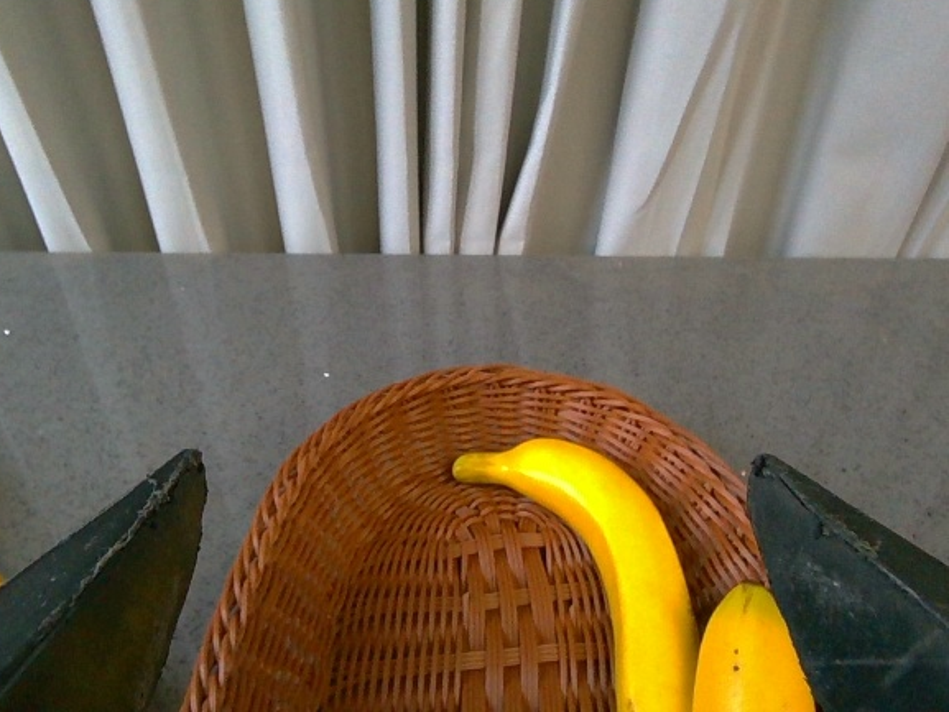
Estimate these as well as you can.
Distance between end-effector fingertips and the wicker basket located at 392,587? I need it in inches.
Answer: 10 inches
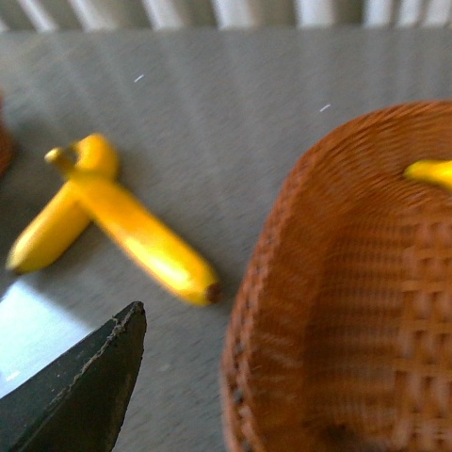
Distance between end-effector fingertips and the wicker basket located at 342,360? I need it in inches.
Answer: 7 inches
